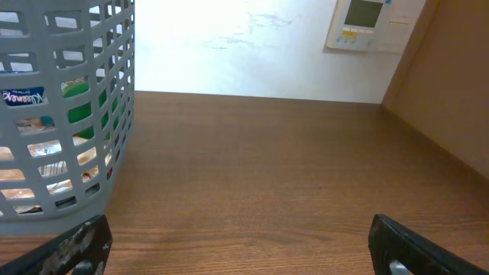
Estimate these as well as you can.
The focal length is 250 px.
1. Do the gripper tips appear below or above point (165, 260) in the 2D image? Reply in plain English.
In the 2D image, the gripper tips are above point (165, 260).
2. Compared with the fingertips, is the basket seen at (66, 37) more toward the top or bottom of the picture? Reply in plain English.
The basket seen at (66, 37) is closer to the top edge than the fingertips.
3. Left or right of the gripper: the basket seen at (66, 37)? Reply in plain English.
Left.
